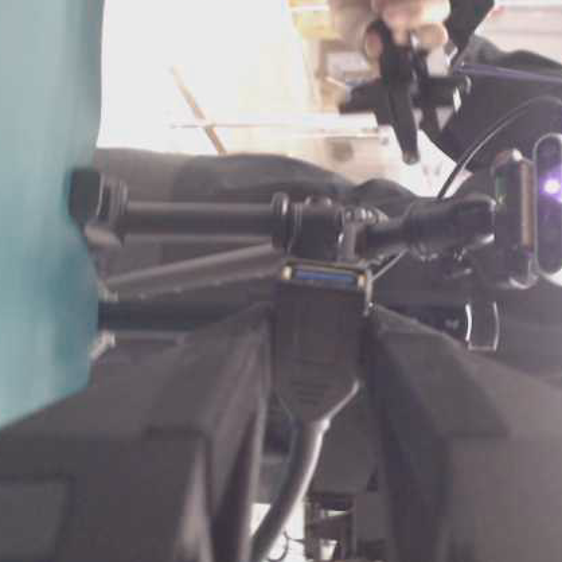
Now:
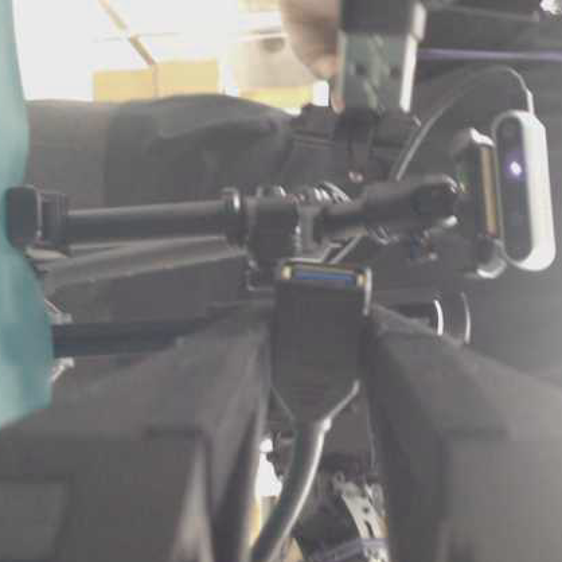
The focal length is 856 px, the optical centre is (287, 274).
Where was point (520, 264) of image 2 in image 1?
[552, 276]
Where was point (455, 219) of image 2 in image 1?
[492, 237]
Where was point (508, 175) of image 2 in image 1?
[545, 191]
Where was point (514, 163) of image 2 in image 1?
[551, 180]
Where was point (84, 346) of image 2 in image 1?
[127, 324]
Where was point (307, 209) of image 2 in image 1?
[352, 224]
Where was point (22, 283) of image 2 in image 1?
[77, 260]
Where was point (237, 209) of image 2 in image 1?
[284, 213]
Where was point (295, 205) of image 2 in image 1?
[339, 216]
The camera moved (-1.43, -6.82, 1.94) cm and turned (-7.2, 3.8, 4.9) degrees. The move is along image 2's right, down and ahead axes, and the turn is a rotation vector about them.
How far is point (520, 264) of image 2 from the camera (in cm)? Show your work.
Match in image 1: (552, 276)
Lens distortion: small
Without the rotation = (552, 276) rotated by (7.2, -3.8, -4.9) degrees = (488, 149)
Disparity in y = 149 − 264 = -115 px
Pixels from centre = 149 − 274 = -125 px
Depth = (focal length × move down − pixels from centre × move ahead) ÷ disparity = (856 × (-6.82) − (-125) × 1.94) ÷ (-115) = (-5837.92 − (-242.5)) ÷ (-115) = -5595.42 ÷ (-115) = 48.7 cm
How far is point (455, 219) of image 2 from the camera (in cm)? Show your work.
Match in image 1: (492, 237)
Lens distortion: small
Without the rotation = (492, 237) rotated by (7.2, -3.8, -4.9) degrees = (427, 114)
Disparity in y = 114 − 219 = -105 px
Pixels from centre = 114 − 274 = -160 px
Depth = (focal length × move down − pixels from centre × move ahead) ÷ disparity = (856 × (-6.82) − (-160) × 1.94) ÷ (-105) = (-5837.92 − (-310.4)) ÷ (-105) = -5527.52 ÷ (-105) = 52.6 cm
